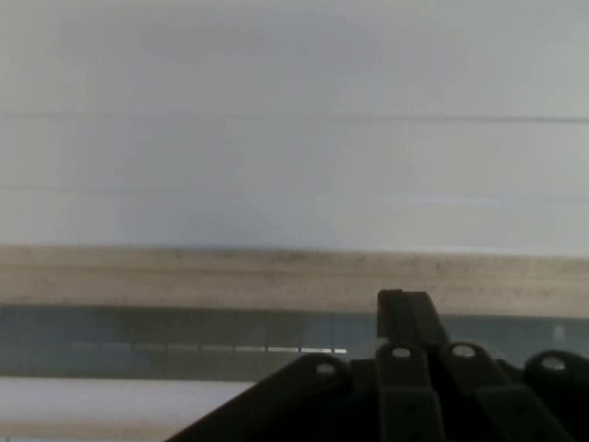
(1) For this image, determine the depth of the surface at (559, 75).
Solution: Approximately 0.267 meters
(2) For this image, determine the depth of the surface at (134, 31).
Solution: Approximately 0.274 meters
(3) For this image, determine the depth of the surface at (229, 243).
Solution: Approximately 0.233 meters
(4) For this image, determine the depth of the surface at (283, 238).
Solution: Approximately 0.234 meters
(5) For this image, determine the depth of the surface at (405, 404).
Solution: Approximately 0.113 meters
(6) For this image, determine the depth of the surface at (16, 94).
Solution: Approximately 0.259 meters
